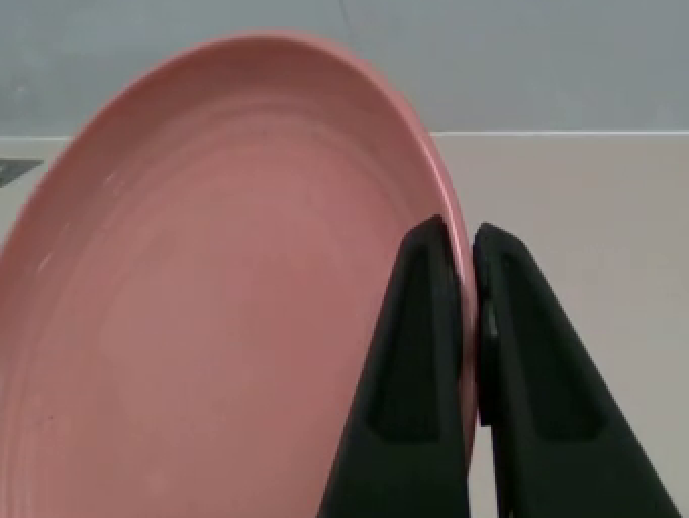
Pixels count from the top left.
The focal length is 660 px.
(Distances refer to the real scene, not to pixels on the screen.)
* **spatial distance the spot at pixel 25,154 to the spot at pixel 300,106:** 1196 mm
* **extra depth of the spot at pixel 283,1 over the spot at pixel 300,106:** 665 mm
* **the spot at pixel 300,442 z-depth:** 143 mm
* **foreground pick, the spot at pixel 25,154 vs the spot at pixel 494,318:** the spot at pixel 494,318
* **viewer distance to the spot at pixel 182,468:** 160 mm
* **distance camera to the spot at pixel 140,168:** 185 mm
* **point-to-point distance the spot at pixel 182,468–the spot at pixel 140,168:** 79 mm
